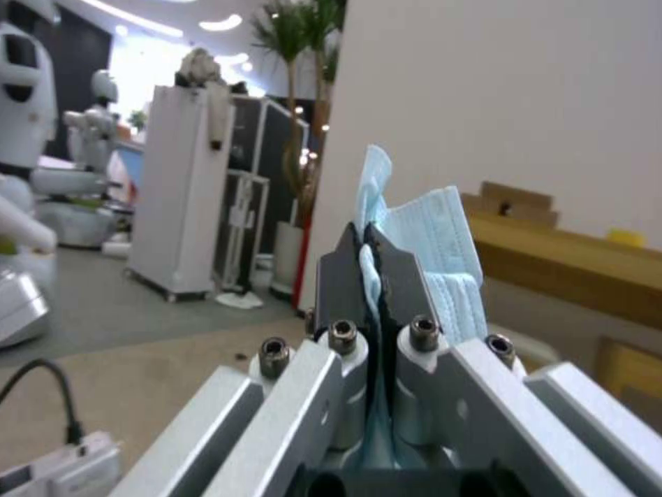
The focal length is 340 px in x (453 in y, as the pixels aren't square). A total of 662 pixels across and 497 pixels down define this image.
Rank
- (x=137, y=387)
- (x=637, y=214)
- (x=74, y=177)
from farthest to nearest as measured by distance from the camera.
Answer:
1. (x=74, y=177)
2. (x=637, y=214)
3. (x=137, y=387)

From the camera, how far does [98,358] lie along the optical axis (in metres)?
1.339

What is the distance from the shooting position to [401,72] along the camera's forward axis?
6.982 ft

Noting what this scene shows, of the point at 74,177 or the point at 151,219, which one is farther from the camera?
the point at 74,177

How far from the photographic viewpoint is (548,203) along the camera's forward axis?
1426 mm

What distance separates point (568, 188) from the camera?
5.583 feet

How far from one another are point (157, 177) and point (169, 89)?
1.409 feet

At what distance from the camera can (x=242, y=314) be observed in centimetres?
222.5

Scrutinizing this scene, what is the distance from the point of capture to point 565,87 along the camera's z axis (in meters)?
1.711

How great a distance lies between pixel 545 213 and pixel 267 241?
2175 mm

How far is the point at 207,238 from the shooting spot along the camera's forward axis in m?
2.298

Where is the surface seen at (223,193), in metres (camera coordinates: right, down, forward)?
(-0.806, -0.308, 2.549)

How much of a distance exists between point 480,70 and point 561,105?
1.421 feet

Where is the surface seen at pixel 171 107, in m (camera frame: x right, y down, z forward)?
(-1.027, -0.683, 2.186)

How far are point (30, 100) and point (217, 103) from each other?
0.996 meters

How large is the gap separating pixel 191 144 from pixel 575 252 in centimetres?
204.6

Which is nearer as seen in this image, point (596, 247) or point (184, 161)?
point (596, 247)

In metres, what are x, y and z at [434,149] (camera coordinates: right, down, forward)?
(0.616, -0.439, 2.017)

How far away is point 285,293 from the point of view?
2789mm

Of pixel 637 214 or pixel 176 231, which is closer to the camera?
pixel 637 214

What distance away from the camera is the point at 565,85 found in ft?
5.612

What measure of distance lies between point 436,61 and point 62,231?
110.35 inches

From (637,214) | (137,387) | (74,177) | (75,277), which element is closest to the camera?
(137,387)
